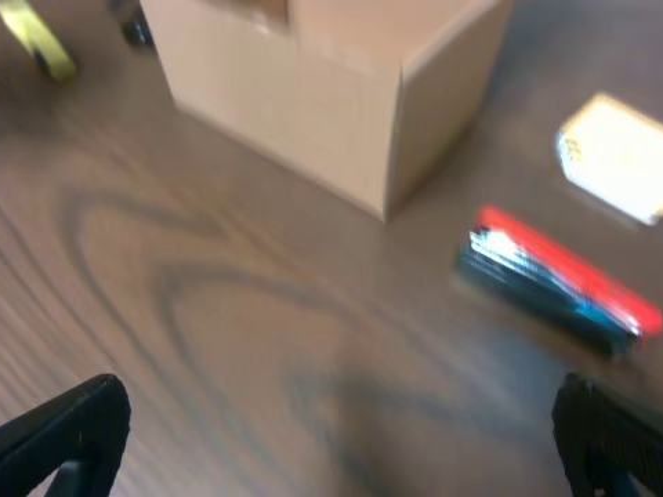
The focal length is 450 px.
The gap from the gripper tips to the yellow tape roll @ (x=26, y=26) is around 45.0 cm.
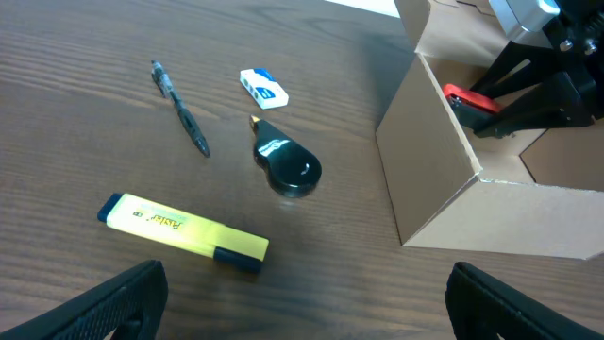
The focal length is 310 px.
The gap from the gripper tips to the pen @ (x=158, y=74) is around 29.1 cm.
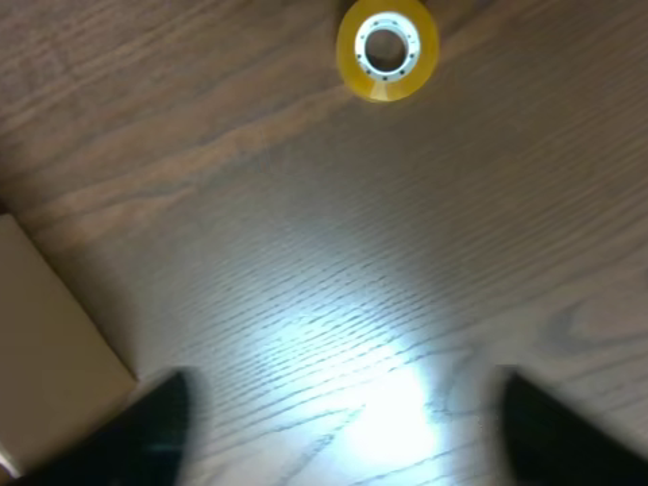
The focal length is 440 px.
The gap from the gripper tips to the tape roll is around 19.0 cm.
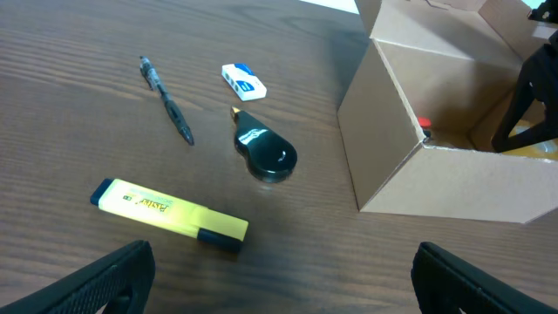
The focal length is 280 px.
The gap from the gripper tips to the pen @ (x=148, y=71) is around 28.6 cm.
